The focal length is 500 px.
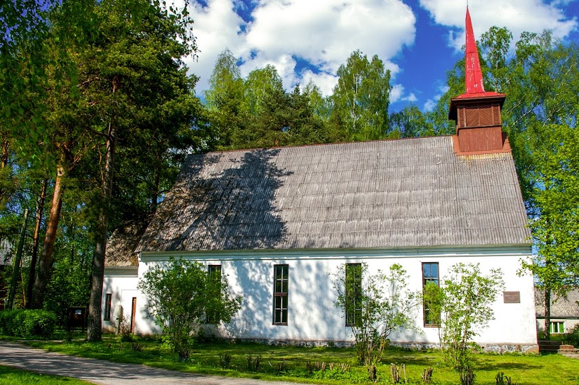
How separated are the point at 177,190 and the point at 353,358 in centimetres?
1264

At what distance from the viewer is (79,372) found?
11.6 m

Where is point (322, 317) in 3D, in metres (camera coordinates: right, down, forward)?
(1.22, 4.69, 18.60)

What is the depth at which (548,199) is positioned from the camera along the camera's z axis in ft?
41.2

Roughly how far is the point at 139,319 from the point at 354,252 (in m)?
9.87

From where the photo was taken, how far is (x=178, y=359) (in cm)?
1438

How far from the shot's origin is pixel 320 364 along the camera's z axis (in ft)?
40.9

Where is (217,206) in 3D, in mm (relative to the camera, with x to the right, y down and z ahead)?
(-3212, 628, 22256)

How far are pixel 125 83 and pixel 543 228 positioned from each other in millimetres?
15425

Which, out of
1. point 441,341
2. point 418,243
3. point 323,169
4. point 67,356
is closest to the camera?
point 441,341

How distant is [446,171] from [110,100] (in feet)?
43.9

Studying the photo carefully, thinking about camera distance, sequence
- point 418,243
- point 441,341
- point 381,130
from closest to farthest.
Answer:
point 441,341, point 418,243, point 381,130

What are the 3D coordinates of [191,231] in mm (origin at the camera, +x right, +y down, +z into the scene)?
(-4215, 1666, 21442)

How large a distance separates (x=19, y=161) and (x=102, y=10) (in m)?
12.3

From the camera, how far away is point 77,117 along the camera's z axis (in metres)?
18.0

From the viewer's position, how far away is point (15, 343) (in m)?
18.3

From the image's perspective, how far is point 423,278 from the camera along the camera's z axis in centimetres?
1783

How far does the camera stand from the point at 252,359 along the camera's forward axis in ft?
43.0

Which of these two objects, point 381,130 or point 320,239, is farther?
point 381,130

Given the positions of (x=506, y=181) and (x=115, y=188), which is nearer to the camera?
(x=506, y=181)

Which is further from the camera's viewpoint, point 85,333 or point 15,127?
point 85,333

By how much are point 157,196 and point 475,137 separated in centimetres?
1816

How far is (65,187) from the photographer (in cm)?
2086
